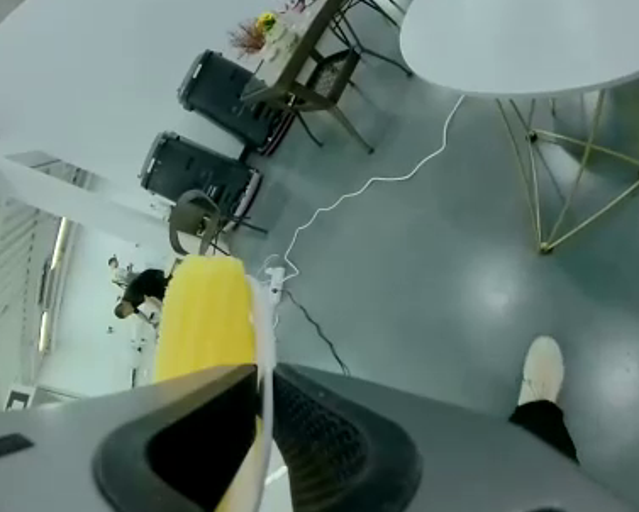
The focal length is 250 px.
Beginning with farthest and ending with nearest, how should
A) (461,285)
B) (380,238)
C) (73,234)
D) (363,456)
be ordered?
1. (73,234)
2. (380,238)
3. (461,285)
4. (363,456)

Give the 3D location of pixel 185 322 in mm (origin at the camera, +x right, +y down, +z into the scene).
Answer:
(-62, 33, 108)

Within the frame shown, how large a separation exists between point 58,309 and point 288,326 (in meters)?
4.906

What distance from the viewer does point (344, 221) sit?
136.0 centimetres

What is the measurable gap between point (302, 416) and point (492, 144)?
114.2cm

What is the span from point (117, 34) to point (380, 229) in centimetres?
289.4

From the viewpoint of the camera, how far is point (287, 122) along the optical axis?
7.277 feet

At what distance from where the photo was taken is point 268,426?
98 millimetres

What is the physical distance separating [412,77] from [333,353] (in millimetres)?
1540

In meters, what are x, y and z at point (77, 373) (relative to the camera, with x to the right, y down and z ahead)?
(-4.939, 2.615, 3.679)

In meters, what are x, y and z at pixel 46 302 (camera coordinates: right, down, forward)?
(-4.809, 0.931, 3.015)

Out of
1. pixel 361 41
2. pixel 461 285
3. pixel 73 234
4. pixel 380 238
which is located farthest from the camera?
pixel 73 234

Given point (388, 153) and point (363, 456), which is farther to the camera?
point (388, 153)

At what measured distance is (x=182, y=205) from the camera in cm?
184.6

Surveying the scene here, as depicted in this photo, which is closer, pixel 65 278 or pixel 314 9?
pixel 314 9

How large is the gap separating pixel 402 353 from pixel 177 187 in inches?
83.03

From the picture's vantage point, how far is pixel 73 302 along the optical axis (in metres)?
3.383

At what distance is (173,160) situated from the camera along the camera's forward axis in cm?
191.9

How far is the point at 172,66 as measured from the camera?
184.4 centimetres

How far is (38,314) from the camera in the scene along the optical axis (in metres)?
2.941

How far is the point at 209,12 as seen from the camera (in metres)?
1.745

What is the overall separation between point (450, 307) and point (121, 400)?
0.951m

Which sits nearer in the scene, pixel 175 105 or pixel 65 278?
pixel 175 105
